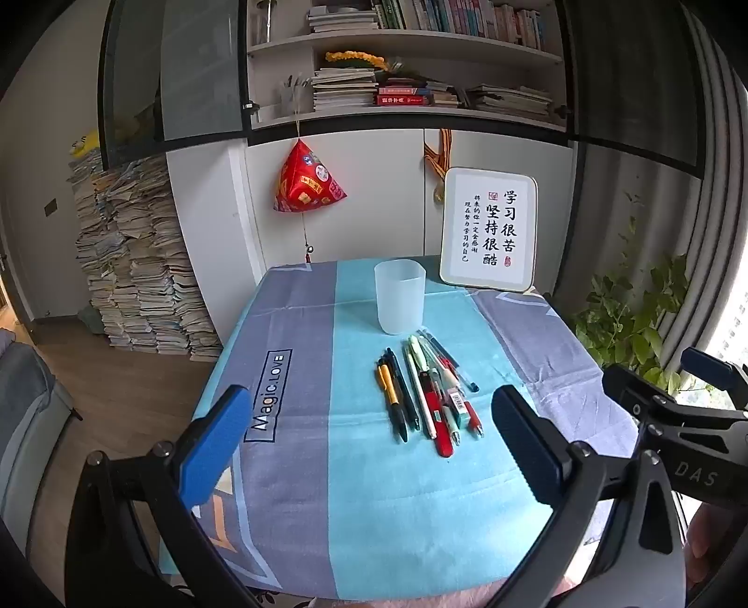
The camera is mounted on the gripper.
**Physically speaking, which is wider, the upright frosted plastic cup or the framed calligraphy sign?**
the framed calligraphy sign

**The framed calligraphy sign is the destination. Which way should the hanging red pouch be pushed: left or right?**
right

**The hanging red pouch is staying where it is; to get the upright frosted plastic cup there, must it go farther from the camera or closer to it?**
farther

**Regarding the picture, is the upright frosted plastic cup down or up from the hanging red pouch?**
down

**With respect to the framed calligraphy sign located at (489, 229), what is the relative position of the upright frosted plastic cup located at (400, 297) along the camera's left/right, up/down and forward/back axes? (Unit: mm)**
188 millimeters to the left, then 137 millimeters down, then 116 millimeters back

